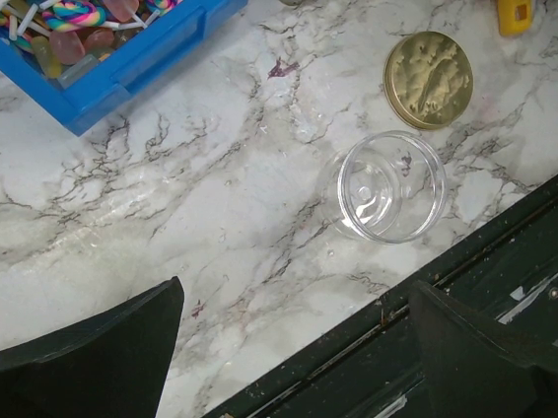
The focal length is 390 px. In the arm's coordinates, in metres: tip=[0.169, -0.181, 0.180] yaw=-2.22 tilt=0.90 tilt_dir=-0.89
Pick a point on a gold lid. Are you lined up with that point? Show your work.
Gold lid: at (428, 66)
Spot straight below the gripper: (245, 263)
Offset right in the picture: about 0.157 m
Offset up in the picture: about 0.170 m
Picture right, in the arm's axes = (cos(yaw), sin(yaw)) = (cos(-2.22), sin(-2.22)) = (-0.605, -0.797)
Picture up, in the arm's axes = (-sin(yaw), cos(yaw)) = (0.797, -0.605)
Move = offset right * picture right + offset up * picture up = 0.157 * (-0.605, -0.797) + 0.170 * (0.797, -0.605) = (0.041, -0.228) m
New position = tip + move = (0.169, -0.181) + (0.041, -0.228) = (0.210, -0.409) m
Distance to move = sqrt(0.041^2 + (-0.228)^2) = 0.232 m
Lined up (within 0.02 m)? 0.232 >= 0.02, so no
